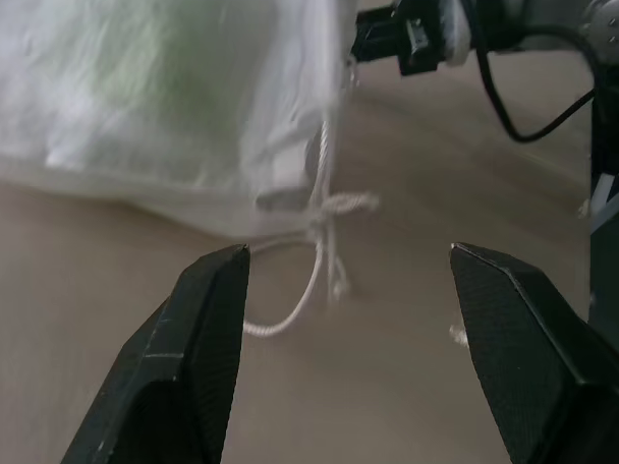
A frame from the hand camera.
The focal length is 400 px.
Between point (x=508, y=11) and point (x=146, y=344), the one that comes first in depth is point (x=146, y=344).
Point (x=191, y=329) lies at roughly 2.5 inches from the camera.
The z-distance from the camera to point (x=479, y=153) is 11.2 inches.
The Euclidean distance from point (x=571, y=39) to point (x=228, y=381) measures 11.1 inches.
